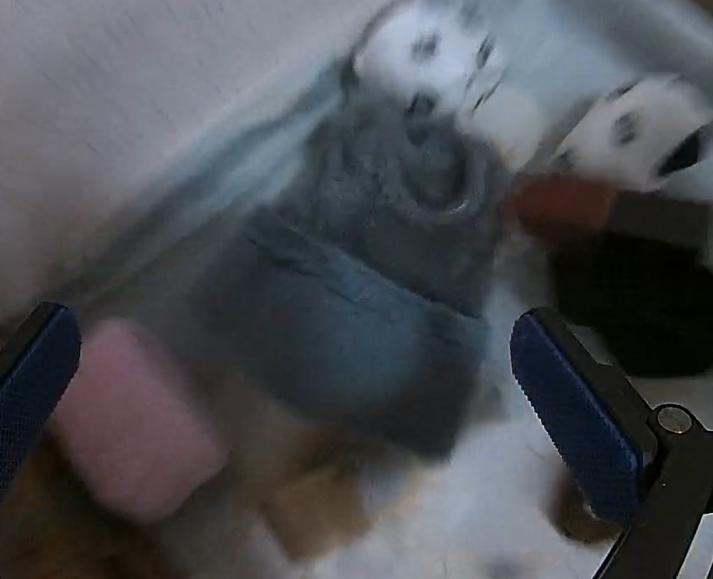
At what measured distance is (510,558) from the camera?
0.172 m

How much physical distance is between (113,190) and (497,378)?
18.4 cm

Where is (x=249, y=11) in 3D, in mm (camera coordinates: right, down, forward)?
(-46, -123, 202)

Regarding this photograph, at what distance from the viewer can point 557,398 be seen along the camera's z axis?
9.6 centimetres

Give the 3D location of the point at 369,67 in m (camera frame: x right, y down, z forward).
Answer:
(0.008, -0.107, 0.233)

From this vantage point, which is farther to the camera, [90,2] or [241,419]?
[241,419]

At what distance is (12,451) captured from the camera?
2.92 inches

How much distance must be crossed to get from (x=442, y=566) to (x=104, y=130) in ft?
0.729

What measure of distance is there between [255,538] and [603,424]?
0.498 feet

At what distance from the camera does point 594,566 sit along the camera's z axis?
0.166 meters

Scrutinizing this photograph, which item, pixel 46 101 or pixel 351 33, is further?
pixel 351 33

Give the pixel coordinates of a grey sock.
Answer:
[364, 271]

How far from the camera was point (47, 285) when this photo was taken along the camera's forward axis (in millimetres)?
218

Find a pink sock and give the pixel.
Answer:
(147, 429)

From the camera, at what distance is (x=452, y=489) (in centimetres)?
18.2

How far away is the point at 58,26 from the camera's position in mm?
143

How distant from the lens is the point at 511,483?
0.180 m

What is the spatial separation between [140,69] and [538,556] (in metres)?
0.251
